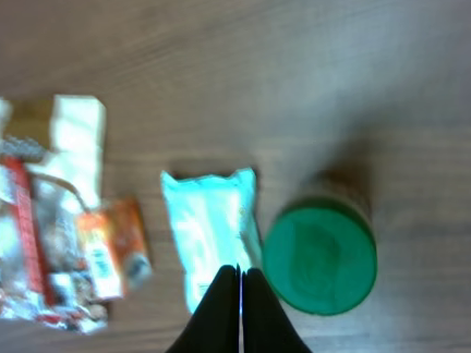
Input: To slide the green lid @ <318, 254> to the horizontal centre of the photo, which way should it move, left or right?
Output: left
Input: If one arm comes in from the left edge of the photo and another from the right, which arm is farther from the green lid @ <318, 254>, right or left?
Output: left
